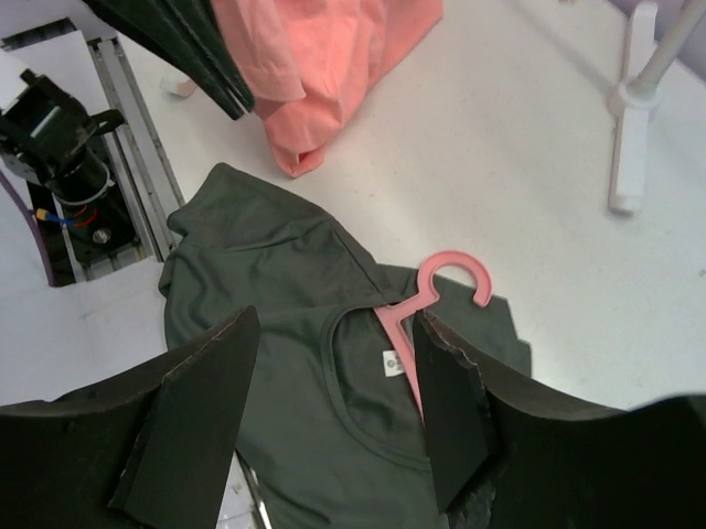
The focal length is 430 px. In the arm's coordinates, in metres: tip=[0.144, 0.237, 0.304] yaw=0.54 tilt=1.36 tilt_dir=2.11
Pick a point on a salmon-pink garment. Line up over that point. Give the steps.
Salmon-pink garment: pixel (310, 57)
Going straight down, the gripper lands at: (348, 425)
Error right in the image ≈ -0.042 m
Error up in the image ≈ 0.349 m
Image right, in the arm's axes = (cos(yaw), sin(yaw)) = (cos(0.54), sin(0.54)) = (0.858, 0.514)
Image up, in the arm's axes = (-sin(yaw), cos(yaw)) = (-0.514, 0.858)
Move = error right × image right + error up × image up = -0.042 × (0.858, 0.514) + 0.349 × (-0.514, 0.858) = (-0.215, 0.278) m
Goal = tip + move = (0.144, 0.237) + (-0.215, 0.278) = (-0.071, 0.515) m
Distance to move = √((-0.215)² + 0.278²) = 0.351 m
Already lined up (within 0.02 m)? 0.351 ≥ 0.02, so no
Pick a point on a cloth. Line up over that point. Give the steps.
Cloth: pixel (332, 438)
Going straight down, the gripper lands at: (348, 425)
Error right in the image ≈ -0.014 m
Error up in the image ≈ -0.010 m
Image right, in the arm's axes = (cos(yaw), sin(yaw)) = (cos(0.54), sin(0.54)) = (0.858, 0.514)
Image up, in the arm's axes = (-sin(yaw), cos(yaw)) = (-0.514, 0.858)
Move = error right × image right + error up × image up = -0.014 × (0.858, 0.514) + (-0.010) × (-0.514, 0.858) = (-0.007, -0.016) m
Goal = tip + move = (0.144, 0.237) + (-0.007, -0.016) = (0.137, 0.221) m
Distance to move = √((-0.007)² + (-0.016)²) = 0.017 m
Already lined up (within 0.02 m)? 0.017 < 0.02, so yes
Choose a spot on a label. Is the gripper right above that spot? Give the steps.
Label: pixel (391, 358)
Going straight down, the gripper lands at: (348, 425)
Error right in the image ≈ 0.041 m
Error up in the image ≈ 0.066 m
Image right, in the arm's axes = (cos(yaw), sin(yaw)) = (cos(0.54), sin(0.54)) = (0.858, 0.514)
Image up, in the arm's axes = (-sin(yaw), cos(yaw)) = (-0.514, 0.858)
Move = error right × image right + error up × image up = 0.041 × (0.858, 0.514) + 0.066 × (-0.514, 0.858) = (0.001, 0.078) m
Goal = tip + move = (0.144, 0.237) + (0.001, 0.078) = (0.145, 0.315) m
Distance to move = √(0.001² + 0.078²) = 0.078 m
Lined up (within 0.02 m)? 0.078 ≥ 0.02, so no
